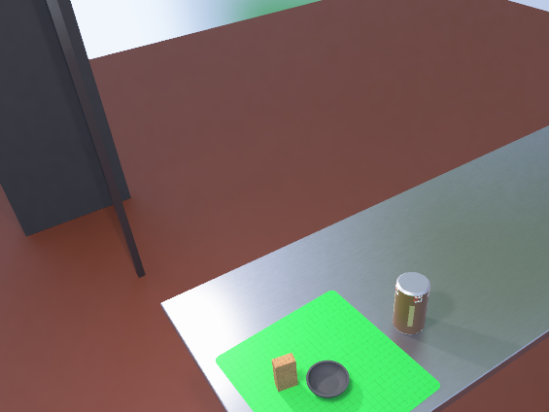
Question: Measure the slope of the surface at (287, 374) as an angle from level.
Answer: ~90 degrees

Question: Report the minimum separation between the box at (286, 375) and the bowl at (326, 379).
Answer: ~16 mm

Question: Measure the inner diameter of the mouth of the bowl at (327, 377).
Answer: ~73 mm

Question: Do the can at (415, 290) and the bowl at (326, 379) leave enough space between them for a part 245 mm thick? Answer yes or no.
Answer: No

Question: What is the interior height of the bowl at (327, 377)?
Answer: ~18 mm

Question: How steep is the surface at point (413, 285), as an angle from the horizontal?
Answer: ~0 degrees

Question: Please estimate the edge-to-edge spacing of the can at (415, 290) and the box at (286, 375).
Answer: ~237 mm

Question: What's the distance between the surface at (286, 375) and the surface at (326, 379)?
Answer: ~86 mm

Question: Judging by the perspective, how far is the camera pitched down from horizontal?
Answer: ~36 degrees

